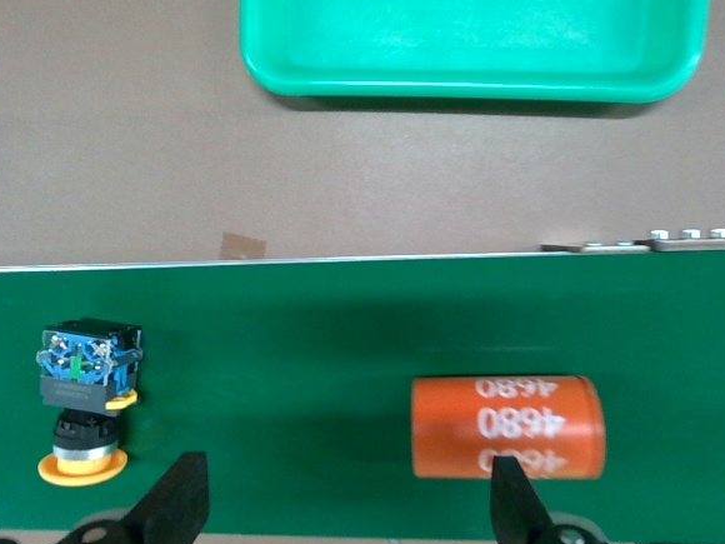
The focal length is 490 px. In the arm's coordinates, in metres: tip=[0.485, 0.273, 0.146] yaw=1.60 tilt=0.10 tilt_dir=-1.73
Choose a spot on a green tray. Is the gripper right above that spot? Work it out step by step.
Green tray: at (566, 45)
Where the gripper would land: (377, 395)
Gap right in the picture ≈ 0.108 m
Gap up in the picture ≈ 0.189 m
Picture right, in the arm's axes = (cos(yaw), sin(yaw)) = (cos(1.60), sin(1.60)) = (-0.029, 1.000)
Picture up, in the arm's axes = (-sin(yaw), cos(yaw)) = (-1.000, -0.029)
Move = gap right * picture right + gap up * picture up = 0.108 * (-0.029, 1.000) + 0.189 * (-1.000, -0.029) = (-0.192, 0.103) m
New position = tip + move = (0.485, 0.273) + (-0.192, 0.103) = (0.293, 0.376) m
Distance to move = sqrt((-0.192)^2 + 0.103^2) = 0.218 m
Lined up (within 0.02 m)? 0.218 >= 0.02, so no
